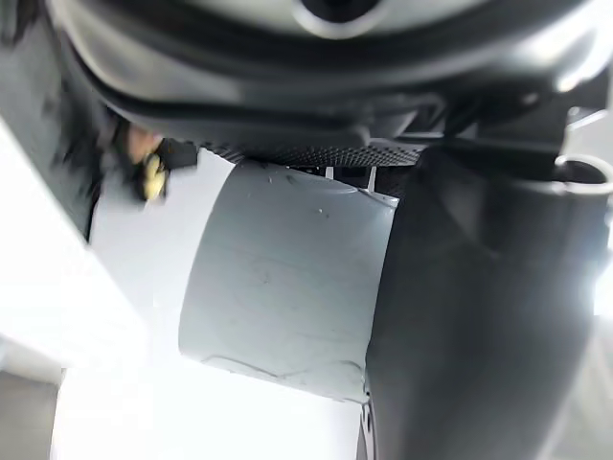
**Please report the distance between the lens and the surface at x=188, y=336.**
Close to 6.4cm.

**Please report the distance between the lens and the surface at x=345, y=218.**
Close to 6.6cm.

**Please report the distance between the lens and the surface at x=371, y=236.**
Close to 6.4cm.

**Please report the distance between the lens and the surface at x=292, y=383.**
Close to 6.3cm.

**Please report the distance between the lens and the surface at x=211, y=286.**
Close to 6.8cm.

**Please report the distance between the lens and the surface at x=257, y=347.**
Close to 6.2cm.

